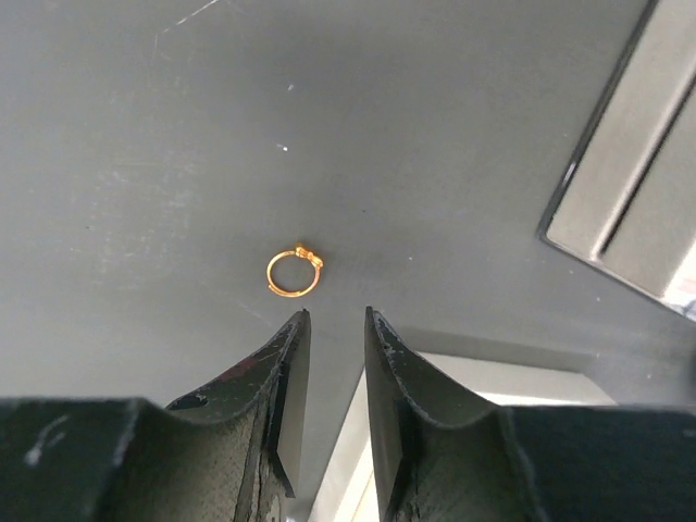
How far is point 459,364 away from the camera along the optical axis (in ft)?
0.685

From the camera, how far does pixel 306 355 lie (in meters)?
0.134

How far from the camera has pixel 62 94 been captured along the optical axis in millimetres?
136

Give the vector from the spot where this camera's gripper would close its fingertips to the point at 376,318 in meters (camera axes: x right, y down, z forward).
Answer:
(0.013, -0.003, -0.013)

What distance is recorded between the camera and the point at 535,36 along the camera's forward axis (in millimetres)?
163

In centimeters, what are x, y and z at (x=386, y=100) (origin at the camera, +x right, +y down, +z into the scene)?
(1.5, -6.2, 16.0)

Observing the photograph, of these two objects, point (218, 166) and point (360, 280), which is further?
point (360, 280)

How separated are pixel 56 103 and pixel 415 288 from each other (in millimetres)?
153

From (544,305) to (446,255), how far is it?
0.216ft

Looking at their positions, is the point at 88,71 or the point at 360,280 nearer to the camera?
the point at 88,71

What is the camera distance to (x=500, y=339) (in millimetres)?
219

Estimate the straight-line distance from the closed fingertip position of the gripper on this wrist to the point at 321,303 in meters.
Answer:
0.039

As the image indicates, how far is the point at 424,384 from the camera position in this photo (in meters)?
0.086

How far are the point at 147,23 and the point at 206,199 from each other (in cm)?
5.9

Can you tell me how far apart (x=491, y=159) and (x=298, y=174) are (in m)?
0.081

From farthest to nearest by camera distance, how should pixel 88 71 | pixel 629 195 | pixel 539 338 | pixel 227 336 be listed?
pixel 539 338
pixel 227 336
pixel 629 195
pixel 88 71

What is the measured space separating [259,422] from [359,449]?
0.531 ft

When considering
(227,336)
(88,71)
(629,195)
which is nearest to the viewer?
(88,71)

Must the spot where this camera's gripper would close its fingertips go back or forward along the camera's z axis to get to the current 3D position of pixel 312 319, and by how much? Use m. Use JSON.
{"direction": "forward", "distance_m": 0.041}

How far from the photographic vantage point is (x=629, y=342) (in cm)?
24.2

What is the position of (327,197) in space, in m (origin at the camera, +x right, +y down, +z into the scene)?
(-0.008, -0.027, 0.169)

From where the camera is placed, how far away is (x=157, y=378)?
18.4 cm

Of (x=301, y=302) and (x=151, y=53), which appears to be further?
(x=301, y=302)

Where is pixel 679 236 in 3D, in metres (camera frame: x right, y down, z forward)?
(0.108, -0.009, 0.138)

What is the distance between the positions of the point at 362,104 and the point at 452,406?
121mm

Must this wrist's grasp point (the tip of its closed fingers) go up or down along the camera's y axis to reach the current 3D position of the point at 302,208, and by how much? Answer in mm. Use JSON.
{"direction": "up", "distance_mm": 42}

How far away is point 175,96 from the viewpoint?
0.144 meters
